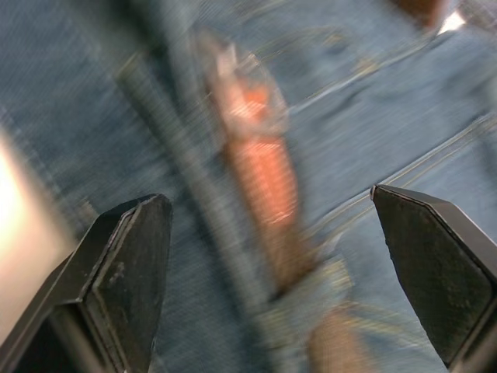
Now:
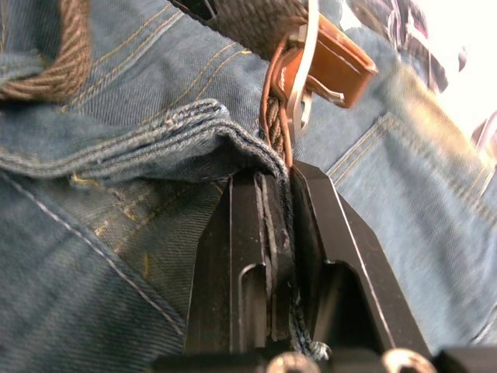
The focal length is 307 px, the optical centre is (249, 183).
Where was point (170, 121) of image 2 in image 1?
moved
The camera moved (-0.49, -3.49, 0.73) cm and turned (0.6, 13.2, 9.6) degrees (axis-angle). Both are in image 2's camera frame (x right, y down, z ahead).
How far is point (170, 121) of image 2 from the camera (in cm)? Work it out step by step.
Same point in image 1: it moved, so can't triangulate
Depth ≈ 7.8 cm
